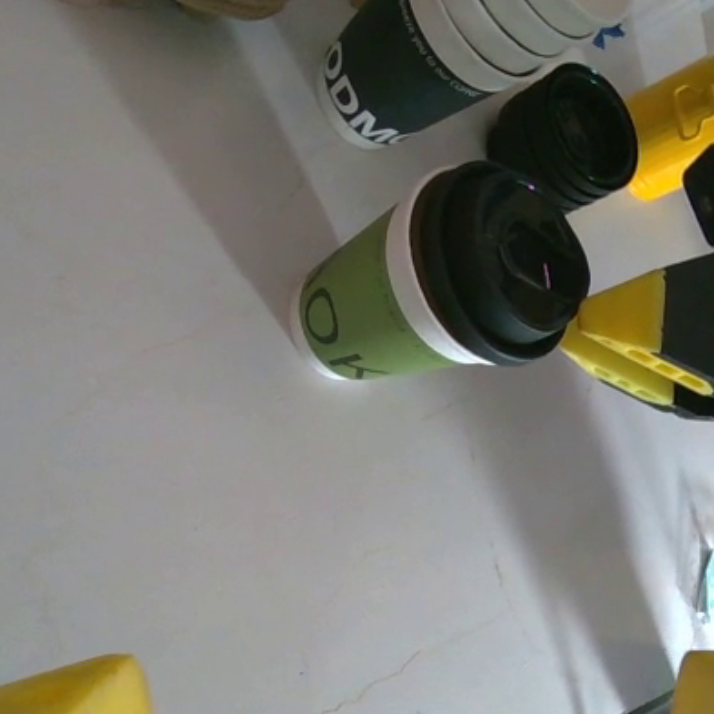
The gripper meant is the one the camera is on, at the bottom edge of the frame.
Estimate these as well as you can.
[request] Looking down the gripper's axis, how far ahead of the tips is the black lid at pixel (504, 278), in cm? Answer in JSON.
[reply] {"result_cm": 21.9}
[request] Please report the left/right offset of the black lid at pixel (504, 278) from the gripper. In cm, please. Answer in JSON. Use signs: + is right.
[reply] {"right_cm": 4.0}
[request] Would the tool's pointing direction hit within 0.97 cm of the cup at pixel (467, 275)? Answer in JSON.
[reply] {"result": false}
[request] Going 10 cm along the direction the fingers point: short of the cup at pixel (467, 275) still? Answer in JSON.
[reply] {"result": true}
